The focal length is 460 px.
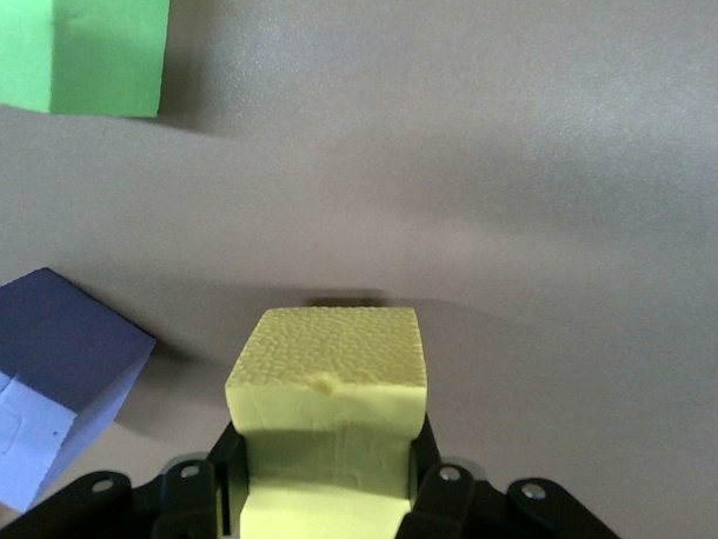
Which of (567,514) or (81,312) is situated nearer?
(567,514)

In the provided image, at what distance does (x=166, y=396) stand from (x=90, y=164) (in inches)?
4.54

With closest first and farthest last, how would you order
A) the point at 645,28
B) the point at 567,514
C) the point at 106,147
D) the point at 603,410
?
the point at 567,514 → the point at 645,28 → the point at 106,147 → the point at 603,410

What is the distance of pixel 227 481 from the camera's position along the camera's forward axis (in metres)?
0.121

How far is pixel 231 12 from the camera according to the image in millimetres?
170

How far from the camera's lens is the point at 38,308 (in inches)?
7.44

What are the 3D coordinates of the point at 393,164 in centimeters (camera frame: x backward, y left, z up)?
(-18.4, -1.4, 4.2)

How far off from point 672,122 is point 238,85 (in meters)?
0.167

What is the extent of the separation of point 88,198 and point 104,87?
0.067m

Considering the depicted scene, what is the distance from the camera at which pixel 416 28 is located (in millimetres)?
167

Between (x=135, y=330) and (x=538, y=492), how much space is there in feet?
0.603

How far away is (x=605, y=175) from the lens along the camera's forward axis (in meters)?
0.179

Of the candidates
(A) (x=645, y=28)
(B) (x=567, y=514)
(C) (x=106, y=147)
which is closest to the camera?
(B) (x=567, y=514)

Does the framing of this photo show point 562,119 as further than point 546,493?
Yes

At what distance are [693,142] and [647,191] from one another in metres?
0.023

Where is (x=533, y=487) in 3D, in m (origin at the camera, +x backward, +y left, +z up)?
(-0.106, -0.041, -0.051)

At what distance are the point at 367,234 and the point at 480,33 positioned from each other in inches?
3.42

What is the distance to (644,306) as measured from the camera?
0.642 ft

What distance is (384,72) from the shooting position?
0.173 meters

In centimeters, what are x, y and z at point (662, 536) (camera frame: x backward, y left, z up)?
(-23.5, -15.9, -14.0)

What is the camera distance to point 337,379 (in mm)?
131

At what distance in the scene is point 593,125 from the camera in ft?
0.570
